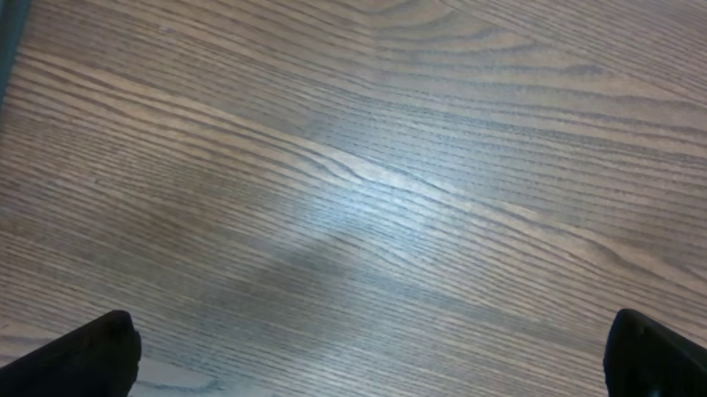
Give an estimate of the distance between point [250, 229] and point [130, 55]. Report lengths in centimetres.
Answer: 13.6 centimetres or so.
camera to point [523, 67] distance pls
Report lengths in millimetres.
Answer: That's 309 millimetres.
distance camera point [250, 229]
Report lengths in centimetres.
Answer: 28.0 centimetres or so.
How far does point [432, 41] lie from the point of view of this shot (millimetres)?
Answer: Roughly 301 millimetres from the viewpoint.
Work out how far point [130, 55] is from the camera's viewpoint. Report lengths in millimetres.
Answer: 273 millimetres, roughly.
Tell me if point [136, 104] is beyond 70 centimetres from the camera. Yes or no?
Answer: no
